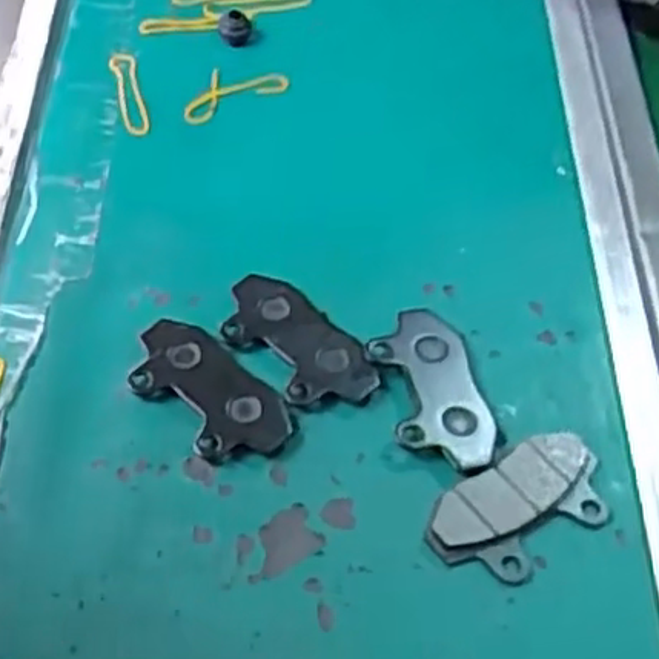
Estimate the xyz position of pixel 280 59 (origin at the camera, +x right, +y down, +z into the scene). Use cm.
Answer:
(-2.8, -14.4, 51.6)

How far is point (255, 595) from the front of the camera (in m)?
0.33

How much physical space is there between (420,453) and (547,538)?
2.15 inches

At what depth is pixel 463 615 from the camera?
332mm

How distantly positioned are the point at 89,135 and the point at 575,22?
278 millimetres

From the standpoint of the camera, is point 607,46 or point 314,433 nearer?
point 314,433

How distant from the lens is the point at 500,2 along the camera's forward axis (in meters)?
0.60

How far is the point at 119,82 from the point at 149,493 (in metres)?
0.24

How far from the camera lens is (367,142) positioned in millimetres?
534

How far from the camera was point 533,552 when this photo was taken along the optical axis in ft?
1.14

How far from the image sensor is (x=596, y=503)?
365 millimetres

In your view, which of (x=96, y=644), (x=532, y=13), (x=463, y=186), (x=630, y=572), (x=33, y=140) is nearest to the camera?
(x=96, y=644)

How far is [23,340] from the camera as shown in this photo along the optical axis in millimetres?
380

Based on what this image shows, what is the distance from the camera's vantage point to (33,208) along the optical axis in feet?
1.39

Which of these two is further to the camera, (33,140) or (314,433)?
(33,140)

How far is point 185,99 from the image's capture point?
48.0 cm

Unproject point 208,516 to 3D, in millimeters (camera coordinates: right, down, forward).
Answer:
(-45, 69, 343)

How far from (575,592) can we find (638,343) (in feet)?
0.38

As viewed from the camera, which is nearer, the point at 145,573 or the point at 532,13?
the point at 145,573

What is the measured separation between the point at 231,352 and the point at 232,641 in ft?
0.39

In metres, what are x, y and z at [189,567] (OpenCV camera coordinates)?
(-0.050, 0.085, 0.330)

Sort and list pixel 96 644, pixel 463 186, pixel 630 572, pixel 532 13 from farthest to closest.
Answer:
pixel 532 13, pixel 463 186, pixel 630 572, pixel 96 644
